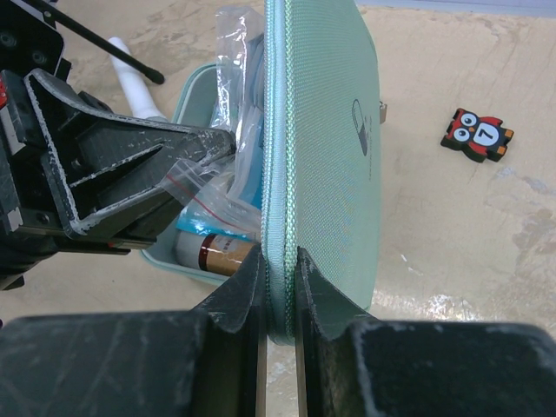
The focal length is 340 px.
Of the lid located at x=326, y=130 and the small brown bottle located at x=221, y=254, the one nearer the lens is the lid.
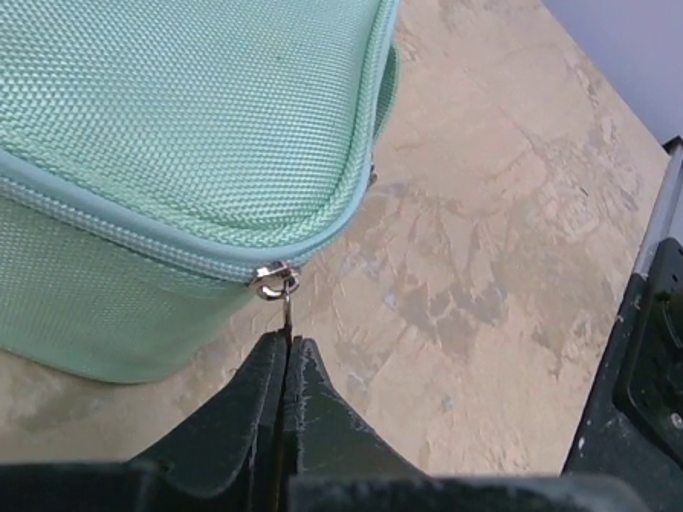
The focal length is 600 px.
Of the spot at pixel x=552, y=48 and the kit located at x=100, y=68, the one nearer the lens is the kit located at x=100, y=68.
